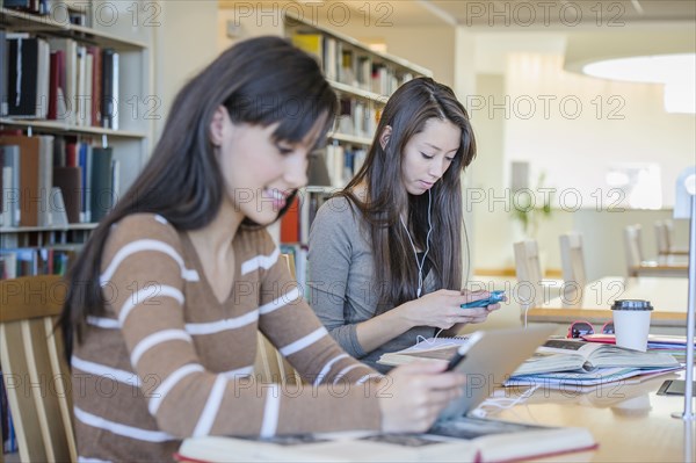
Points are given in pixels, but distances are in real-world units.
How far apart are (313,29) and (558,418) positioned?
4721mm

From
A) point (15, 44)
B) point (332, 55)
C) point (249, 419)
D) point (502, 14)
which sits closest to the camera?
point (249, 419)

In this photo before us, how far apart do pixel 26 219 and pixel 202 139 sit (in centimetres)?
250

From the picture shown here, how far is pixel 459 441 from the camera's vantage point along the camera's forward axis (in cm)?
104

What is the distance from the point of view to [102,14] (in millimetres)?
4074

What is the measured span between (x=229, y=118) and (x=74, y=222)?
2739mm

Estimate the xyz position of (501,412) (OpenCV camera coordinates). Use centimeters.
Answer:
(22, 26, 143)

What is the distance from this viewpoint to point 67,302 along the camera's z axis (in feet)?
3.96

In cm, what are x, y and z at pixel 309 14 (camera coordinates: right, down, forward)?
(-28, -158, 718)

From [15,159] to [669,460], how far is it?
9.14 feet

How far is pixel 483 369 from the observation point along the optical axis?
1.20 m

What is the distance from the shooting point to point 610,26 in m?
8.05

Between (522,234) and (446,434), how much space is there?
11.8 metres

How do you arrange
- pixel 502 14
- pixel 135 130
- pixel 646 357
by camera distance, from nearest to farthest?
pixel 646 357, pixel 135 130, pixel 502 14

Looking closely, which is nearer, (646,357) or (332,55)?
(646,357)

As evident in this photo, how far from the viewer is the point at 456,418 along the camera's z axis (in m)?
1.21

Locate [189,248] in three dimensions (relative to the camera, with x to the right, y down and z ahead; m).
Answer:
(-0.20, 0.02, 1.22)

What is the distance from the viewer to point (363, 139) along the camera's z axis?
654cm

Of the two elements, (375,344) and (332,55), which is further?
(332,55)

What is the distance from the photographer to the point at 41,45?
3.49m

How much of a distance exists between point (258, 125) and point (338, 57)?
5120 mm

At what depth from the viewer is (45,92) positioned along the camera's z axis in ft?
11.6

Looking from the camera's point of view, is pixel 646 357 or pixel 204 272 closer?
pixel 204 272
